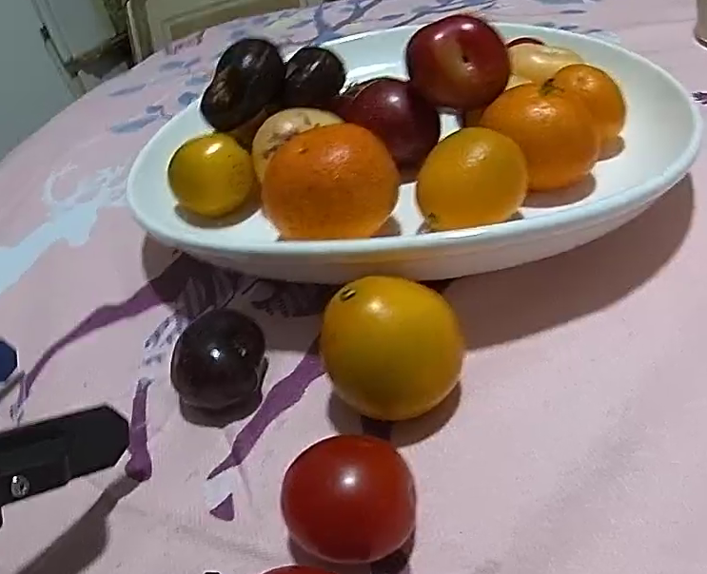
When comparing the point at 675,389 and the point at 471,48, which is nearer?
the point at 675,389

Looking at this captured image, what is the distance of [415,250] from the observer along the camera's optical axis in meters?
0.159

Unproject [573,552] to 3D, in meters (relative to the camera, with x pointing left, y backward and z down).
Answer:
(-0.052, -0.117, 0.057)

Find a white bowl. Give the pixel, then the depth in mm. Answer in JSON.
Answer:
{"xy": [666, 129], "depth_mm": 219}

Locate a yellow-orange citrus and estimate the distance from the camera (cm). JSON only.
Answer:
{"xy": [392, 348], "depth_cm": 14.1}

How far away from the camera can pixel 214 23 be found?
4.653ft

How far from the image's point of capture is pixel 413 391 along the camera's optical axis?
0.472 ft

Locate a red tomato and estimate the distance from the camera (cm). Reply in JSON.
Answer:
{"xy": [349, 497], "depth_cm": 11.6}

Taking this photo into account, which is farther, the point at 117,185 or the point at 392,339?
the point at 117,185

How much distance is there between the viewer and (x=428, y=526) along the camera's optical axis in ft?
0.432

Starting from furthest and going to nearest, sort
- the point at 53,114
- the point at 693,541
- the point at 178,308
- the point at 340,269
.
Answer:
the point at 53,114 → the point at 178,308 → the point at 340,269 → the point at 693,541

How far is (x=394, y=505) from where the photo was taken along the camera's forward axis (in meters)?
0.115

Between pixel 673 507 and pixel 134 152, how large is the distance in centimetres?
39.2

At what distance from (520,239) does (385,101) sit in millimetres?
105

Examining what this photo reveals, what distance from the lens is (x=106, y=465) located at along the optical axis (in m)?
0.145

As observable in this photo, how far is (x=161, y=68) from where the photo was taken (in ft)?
1.951

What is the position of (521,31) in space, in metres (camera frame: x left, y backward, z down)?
(-0.102, -0.324, -0.161)

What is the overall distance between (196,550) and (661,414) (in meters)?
0.131

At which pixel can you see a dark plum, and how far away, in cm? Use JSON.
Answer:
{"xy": [219, 362], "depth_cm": 16.7}

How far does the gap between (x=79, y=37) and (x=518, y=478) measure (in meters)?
1.719

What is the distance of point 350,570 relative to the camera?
12.4 centimetres
